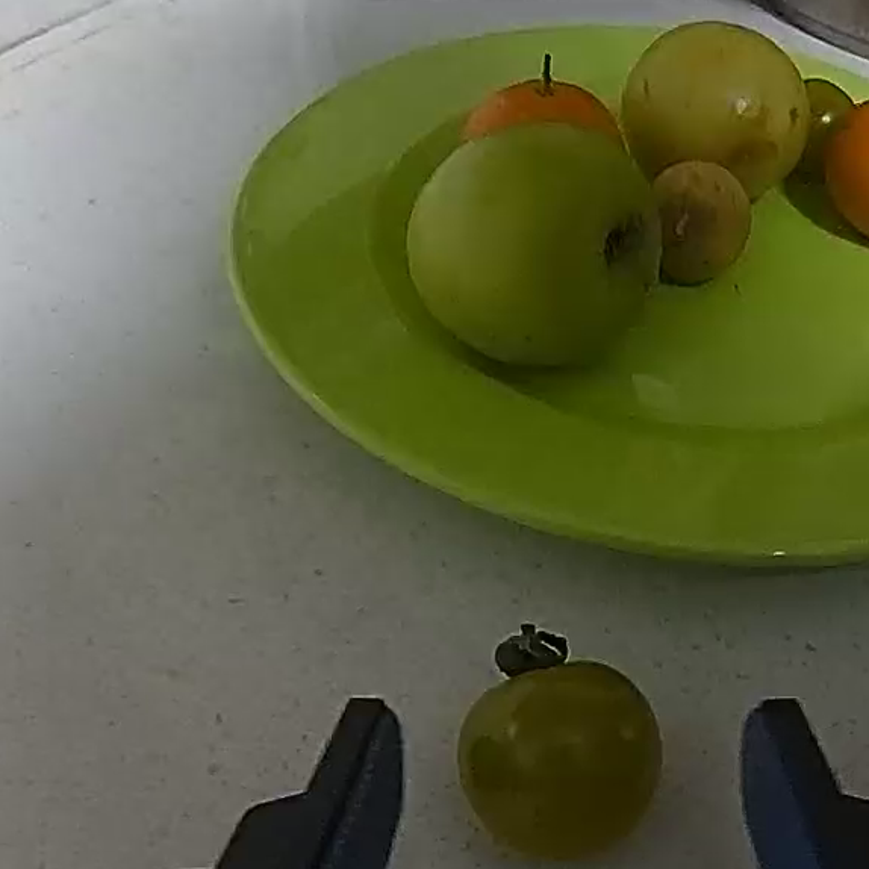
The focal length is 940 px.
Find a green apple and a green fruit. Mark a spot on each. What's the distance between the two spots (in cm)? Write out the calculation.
Green apple: at (535, 224), depth ≈ 16.3 cm
Green fruit: at (560, 751), depth ≈ 11.9 cm
Offset across the image ≈ 8.2 cm
Depth offset = 16.3 - 11.9 = 4.4 cm
Distance = sqrt(offset across the image^2 + depth offset^2) = sqrt(8.2^2 + 4.4^2) = 9.3 cm
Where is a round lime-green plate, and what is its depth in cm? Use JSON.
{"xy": [828, 403], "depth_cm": 19.3}
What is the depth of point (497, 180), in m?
0.164
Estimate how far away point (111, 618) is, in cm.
15.2
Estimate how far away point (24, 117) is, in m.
0.281
